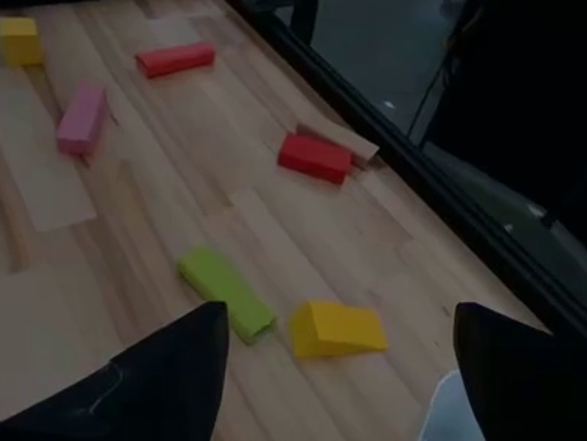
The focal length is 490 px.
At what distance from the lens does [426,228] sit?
0.414 m

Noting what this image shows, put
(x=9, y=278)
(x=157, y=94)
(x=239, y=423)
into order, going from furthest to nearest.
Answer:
1. (x=157, y=94)
2. (x=9, y=278)
3. (x=239, y=423)

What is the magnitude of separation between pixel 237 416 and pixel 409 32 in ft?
8.750

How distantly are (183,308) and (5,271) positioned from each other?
0.383 ft

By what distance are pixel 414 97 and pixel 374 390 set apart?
2052 millimetres

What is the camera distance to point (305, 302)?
315 millimetres

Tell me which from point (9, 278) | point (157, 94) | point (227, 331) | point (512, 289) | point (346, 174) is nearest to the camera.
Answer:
point (227, 331)

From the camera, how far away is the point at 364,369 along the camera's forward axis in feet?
1.035

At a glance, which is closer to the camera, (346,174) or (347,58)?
(346,174)

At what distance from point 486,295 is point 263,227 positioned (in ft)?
0.595

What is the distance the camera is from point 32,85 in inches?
17.36

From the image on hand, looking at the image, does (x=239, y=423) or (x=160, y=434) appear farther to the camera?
(x=239, y=423)

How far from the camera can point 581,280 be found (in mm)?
1613

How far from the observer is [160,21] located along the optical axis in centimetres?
55.1

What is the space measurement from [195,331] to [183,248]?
0.274m

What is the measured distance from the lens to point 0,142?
38.9 cm

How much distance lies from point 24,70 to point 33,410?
0.474 m

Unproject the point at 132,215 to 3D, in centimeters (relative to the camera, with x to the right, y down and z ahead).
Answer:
(-11.9, -0.4, 36.5)

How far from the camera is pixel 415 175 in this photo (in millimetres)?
438

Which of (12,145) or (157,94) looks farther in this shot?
(157,94)

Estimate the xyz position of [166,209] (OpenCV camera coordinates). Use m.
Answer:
(-0.096, -0.008, 0.374)

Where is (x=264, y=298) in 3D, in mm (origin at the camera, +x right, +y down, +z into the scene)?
(-20, 54, 338)

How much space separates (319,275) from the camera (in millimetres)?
359
